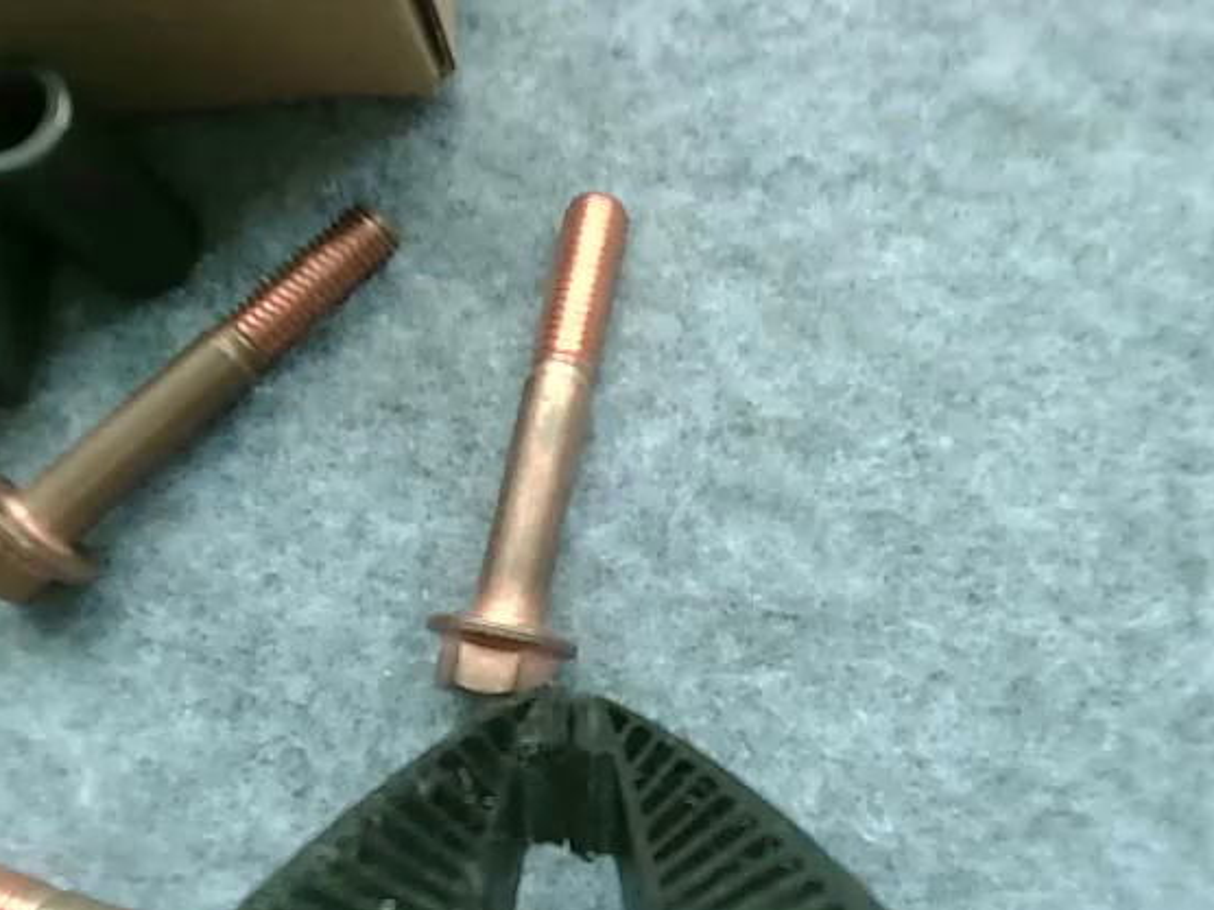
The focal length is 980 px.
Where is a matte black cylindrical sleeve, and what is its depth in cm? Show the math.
Pixel: (14, 129)
Edges: (33, 224), (109, 128)
Size in pixels = √((109 − 33)² + (224 − 128)²) = 122 px
True size ≈ 1.6 cm
Distance = focal length × true size / size in pixels = 980 × 1.6 / 122 = 12.9 cm
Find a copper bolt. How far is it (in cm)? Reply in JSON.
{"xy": [498, 649], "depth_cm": 12.5}
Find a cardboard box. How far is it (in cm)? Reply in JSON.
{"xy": [129, 53], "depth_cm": 13.8}
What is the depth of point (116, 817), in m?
0.14
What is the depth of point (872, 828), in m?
0.13
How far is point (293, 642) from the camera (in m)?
0.14
